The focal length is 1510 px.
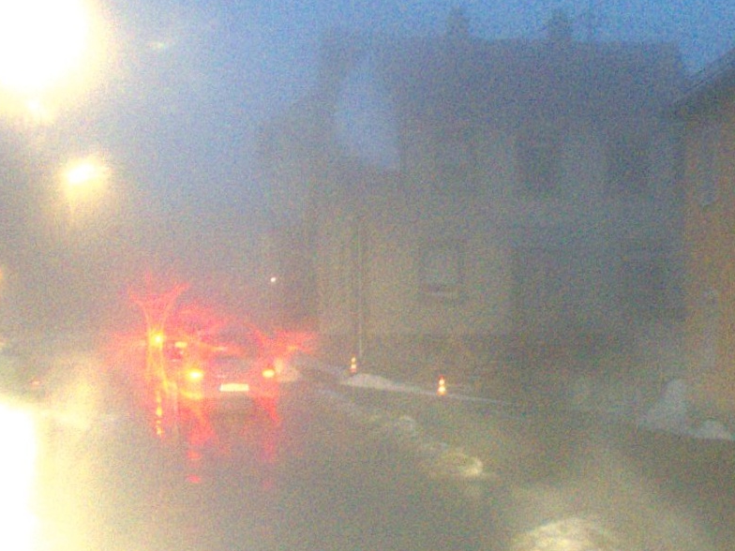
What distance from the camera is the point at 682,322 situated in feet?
112

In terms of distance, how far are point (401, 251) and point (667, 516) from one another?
2614 cm

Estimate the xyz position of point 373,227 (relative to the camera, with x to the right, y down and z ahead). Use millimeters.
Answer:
(162, -1199, 39660)

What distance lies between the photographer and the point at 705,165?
93.6 ft

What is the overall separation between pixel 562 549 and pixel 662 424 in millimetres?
19541

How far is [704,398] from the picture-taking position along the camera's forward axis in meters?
28.5

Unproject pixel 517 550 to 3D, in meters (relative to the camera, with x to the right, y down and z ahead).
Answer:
(1.15, 2.02, 11.55)

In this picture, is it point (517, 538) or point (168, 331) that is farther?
point (168, 331)

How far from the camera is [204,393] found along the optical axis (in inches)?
1006

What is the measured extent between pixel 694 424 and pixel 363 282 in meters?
12.7

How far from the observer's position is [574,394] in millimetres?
39578

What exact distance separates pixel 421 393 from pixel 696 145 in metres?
10.7

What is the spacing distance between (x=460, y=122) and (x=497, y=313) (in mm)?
4887

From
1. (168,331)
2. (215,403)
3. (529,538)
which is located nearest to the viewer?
(529,538)

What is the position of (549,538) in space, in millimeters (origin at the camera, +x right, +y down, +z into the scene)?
(1352, 1857, 11111)

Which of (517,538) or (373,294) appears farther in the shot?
(373,294)

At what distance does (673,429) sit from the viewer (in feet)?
96.5

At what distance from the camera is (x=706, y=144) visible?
93.4 feet

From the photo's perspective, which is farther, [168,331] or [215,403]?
[168,331]

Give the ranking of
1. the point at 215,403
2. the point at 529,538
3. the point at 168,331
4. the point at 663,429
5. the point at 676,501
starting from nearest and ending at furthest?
the point at 529,538
the point at 676,501
the point at 215,403
the point at 663,429
the point at 168,331

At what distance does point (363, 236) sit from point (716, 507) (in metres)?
25.4

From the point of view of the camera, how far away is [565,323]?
38.9m

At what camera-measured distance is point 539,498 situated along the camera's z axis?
49.5 feet
